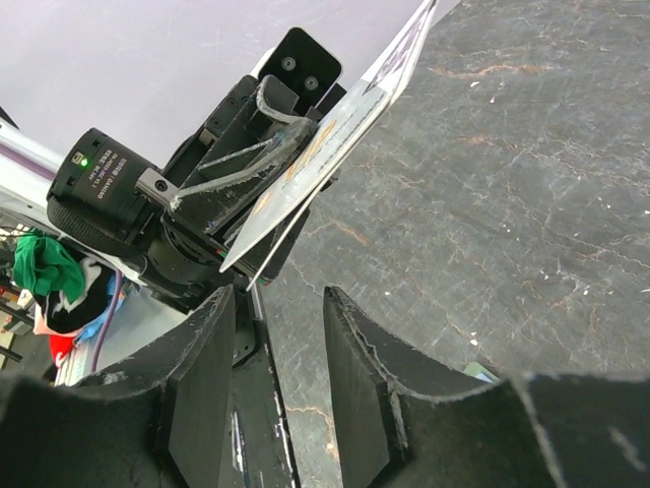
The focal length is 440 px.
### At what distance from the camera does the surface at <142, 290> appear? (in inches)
~34.0 inches

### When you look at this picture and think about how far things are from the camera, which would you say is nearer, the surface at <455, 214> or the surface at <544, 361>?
the surface at <544, 361>

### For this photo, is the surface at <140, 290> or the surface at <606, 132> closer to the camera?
the surface at <606, 132>

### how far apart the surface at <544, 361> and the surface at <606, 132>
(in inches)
~8.5 inches

